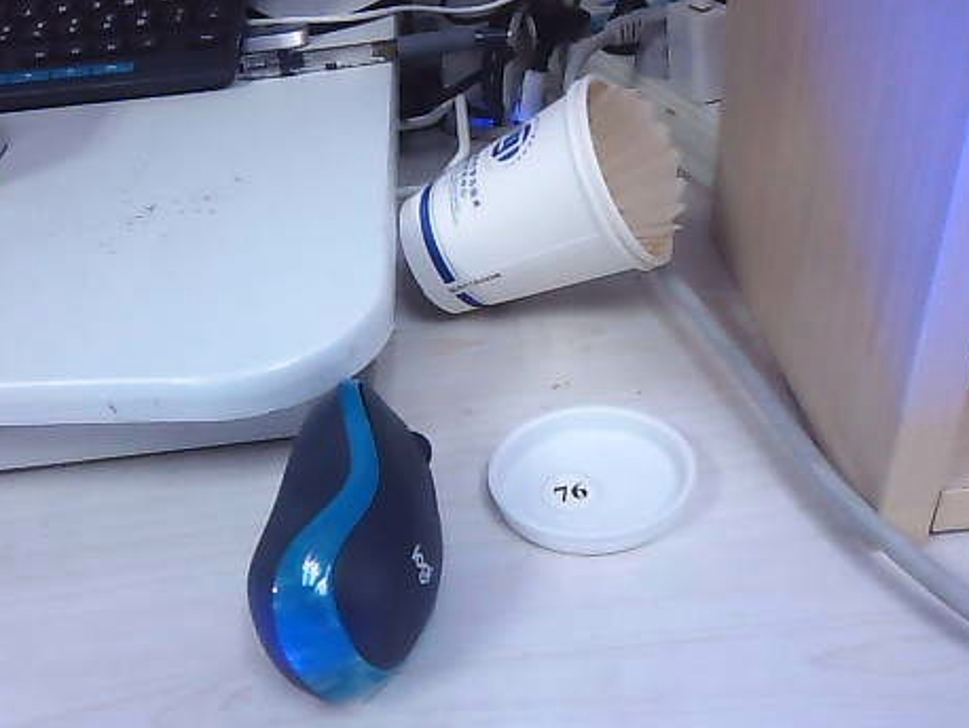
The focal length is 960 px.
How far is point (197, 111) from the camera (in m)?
0.474
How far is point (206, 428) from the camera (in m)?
0.339
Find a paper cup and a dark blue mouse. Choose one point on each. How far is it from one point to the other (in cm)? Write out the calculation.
Paper cup: pixel (523, 221), depth ≈ 35.6 cm
Dark blue mouse: pixel (343, 576), depth ≈ 23.5 cm
Difference across the image ≈ 12.3 cm
Depth difference = 35.6 - 23.5 = 12.1 cm
Total distance = √(difference across the image² + depth difference²) = √(12.3² + 12.1²) = 17.3 cm
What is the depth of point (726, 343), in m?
0.361
